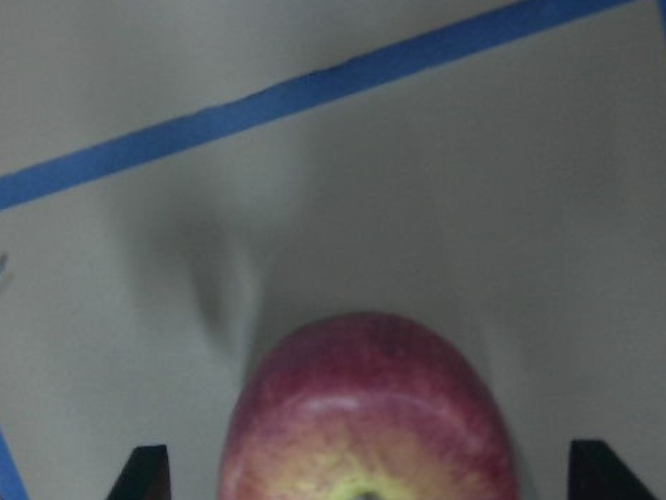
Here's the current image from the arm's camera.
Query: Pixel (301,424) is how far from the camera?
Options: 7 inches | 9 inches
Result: 7 inches
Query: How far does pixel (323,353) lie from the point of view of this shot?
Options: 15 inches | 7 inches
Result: 7 inches
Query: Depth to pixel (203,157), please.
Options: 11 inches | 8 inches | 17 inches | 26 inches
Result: 8 inches
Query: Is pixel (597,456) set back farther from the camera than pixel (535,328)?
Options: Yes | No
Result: No
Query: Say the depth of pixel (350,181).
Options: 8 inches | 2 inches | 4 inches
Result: 8 inches
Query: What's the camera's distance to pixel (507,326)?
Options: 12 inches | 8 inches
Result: 8 inches
